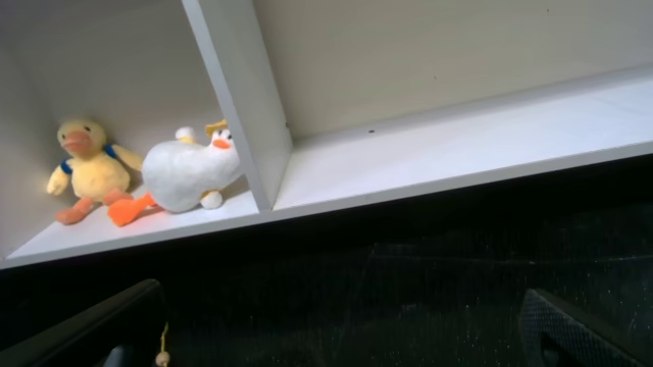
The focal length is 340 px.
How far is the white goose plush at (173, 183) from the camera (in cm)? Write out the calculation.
Real size ~ 7.4 cm
Edges: (166, 142), (179, 211)
Size in pixels = sqrt((179 - 166)**2 + (211 - 142)**2) = 70 px
Distance = focal length * real size / size in pixels = 340 * 7.4 / 70 = 35.9 cm
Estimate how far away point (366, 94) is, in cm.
47.3
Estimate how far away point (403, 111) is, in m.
0.49
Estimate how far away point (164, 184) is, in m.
0.34
